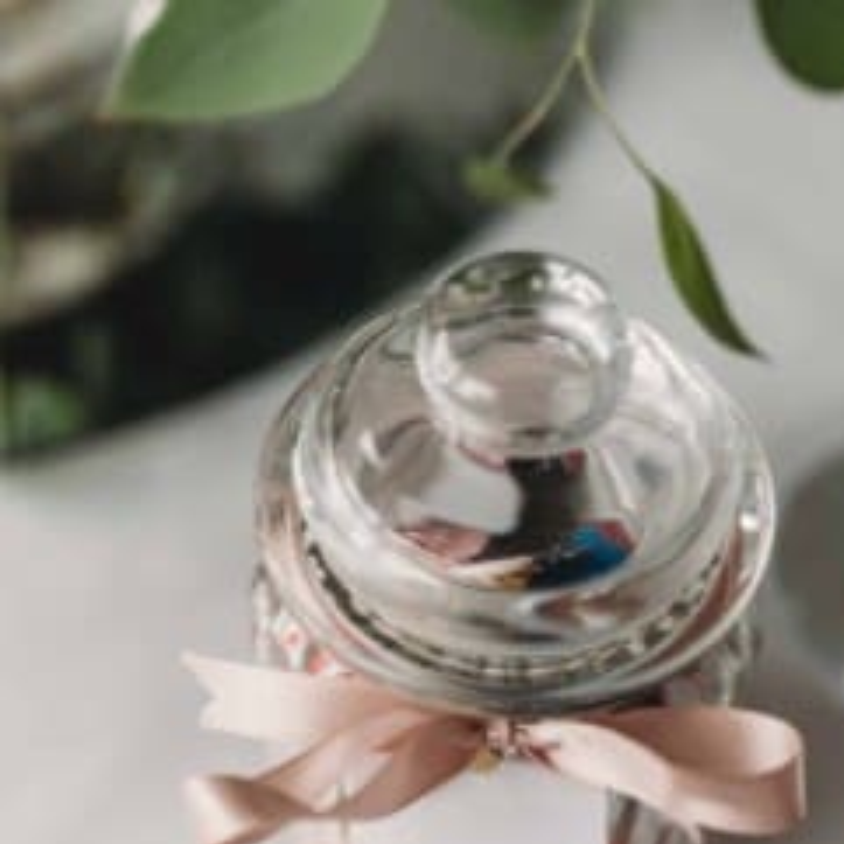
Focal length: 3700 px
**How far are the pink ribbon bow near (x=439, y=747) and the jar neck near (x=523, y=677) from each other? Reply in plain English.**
From the pink ribbon bow near (x=439, y=747) to the jar neck near (x=523, y=677) it is 1.6 centimeters.

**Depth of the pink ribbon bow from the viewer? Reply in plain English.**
The z-distance from the camera to the pink ribbon bow is 51.2 centimeters.

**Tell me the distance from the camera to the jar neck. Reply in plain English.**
Relative to the camera, the jar neck sits at a depth of 50.6 centimeters.

